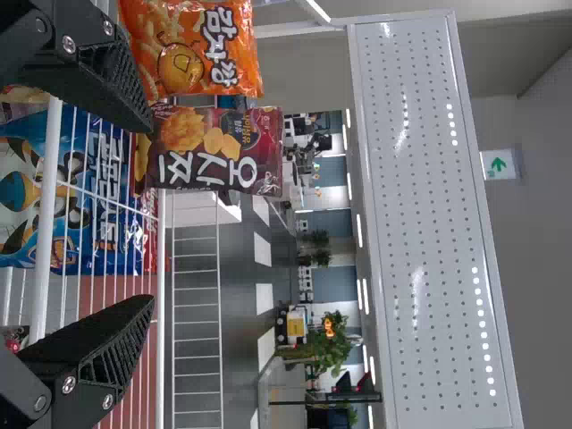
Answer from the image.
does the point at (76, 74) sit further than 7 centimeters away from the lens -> Yes.
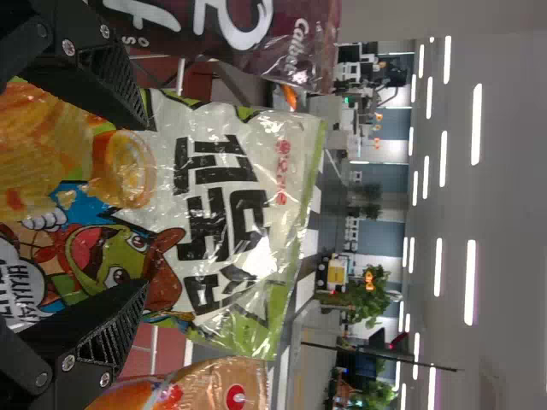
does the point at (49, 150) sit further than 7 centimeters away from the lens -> Yes.
